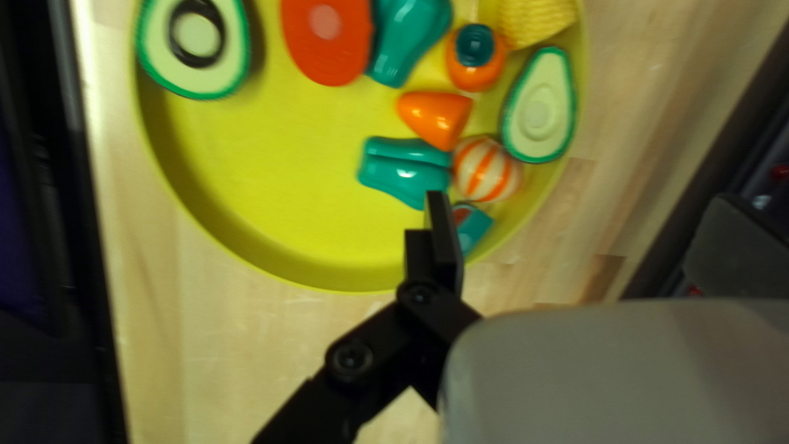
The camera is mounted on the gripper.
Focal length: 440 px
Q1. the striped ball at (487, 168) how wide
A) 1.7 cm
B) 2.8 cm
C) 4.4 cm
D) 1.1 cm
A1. C

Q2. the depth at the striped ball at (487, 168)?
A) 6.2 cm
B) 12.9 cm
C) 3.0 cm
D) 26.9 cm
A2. D

